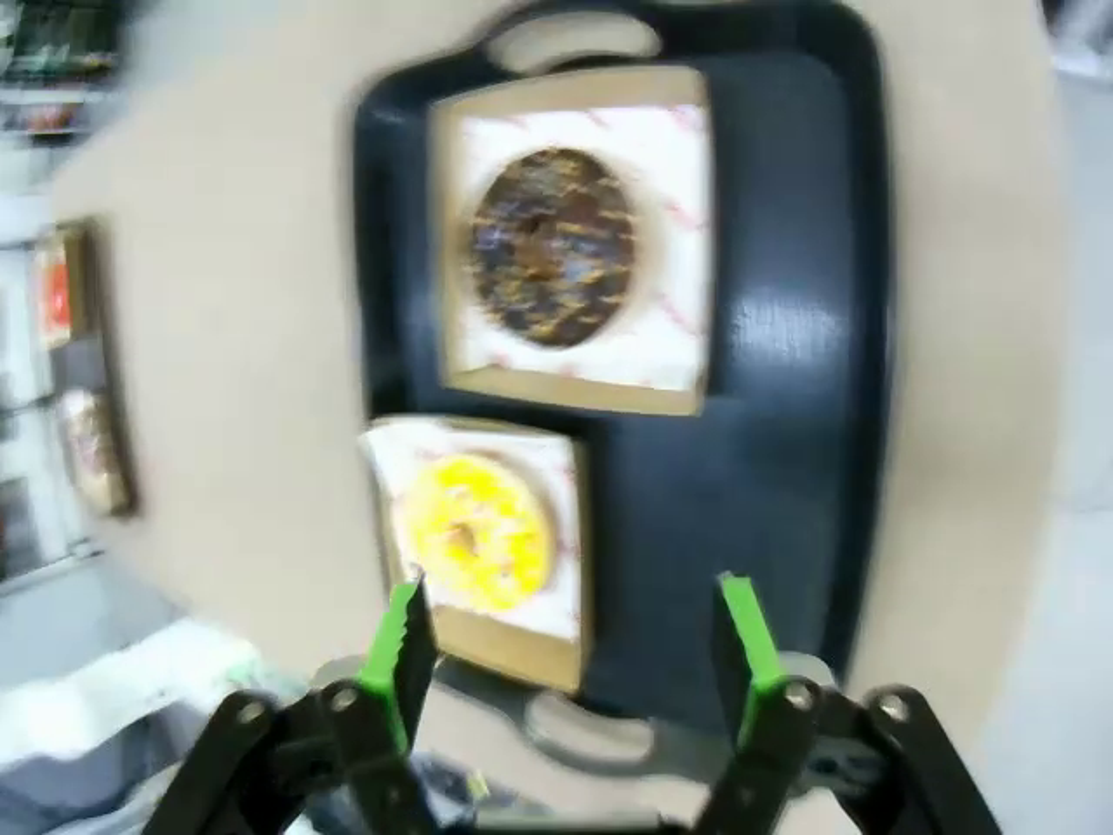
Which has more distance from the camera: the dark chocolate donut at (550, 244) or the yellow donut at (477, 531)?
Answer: the yellow donut
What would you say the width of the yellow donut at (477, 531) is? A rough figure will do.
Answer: around 0.09 meters
